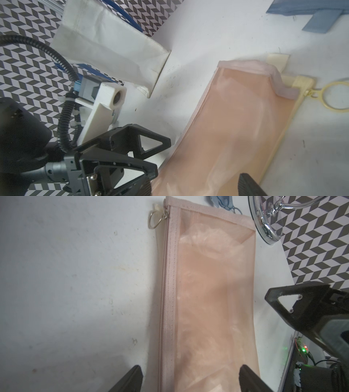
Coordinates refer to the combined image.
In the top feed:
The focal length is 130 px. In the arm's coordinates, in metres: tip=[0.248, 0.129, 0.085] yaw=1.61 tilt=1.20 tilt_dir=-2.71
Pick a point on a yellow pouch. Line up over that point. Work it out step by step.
Yellow pouch: pixel (304, 80)
Where the gripper would land: (236, 188)
Gap right in the picture: about 0.087 m
Gap up in the picture: about 0.078 m
Picture right, in the arm's axes = (cos(yaw), sin(yaw)) = (cos(1.61), sin(1.61)) = (-0.039, 0.999)
Picture up, in the arm's axes = (-sin(yaw), cos(yaw)) = (-0.999, -0.039)
Move = gap right * picture right + gap up * picture up = 0.087 * (-0.039, 0.999) + 0.078 * (-0.999, -0.039) = (-0.081, 0.084) m
New position = tip + move = (0.248, 0.129) + (-0.081, 0.084) = (0.167, 0.213) m
Length of the move = sqrt((-0.081)^2 + 0.084^2) = 0.117 m
Already lined up (within 0.02 m)? 0.117 >= 0.02, so no
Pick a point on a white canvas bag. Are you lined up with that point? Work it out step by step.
White canvas bag: pixel (108, 49)
Where the gripper would land: (236, 188)
Gap right in the picture: about -0.214 m
Gap up in the picture: about 0.286 m
Picture right, in the arm's axes = (cos(yaw), sin(yaw)) = (cos(1.61), sin(1.61)) = (-0.039, 0.999)
Picture up, in the arm's axes = (-sin(yaw), cos(yaw)) = (-0.999, -0.039)
Move = gap right * picture right + gap up * picture up = -0.214 * (-0.039, 0.999) + 0.286 * (-0.999, -0.039) = (-0.277, -0.225) m
New position = tip + move = (0.248, 0.129) + (-0.277, -0.225) = (-0.029, -0.096) m
Length of the move = sqrt((-0.277)^2 + (-0.225)^2) = 0.357 m
Lined up (within 0.02 m)? 0.357 >= 0.02, so no
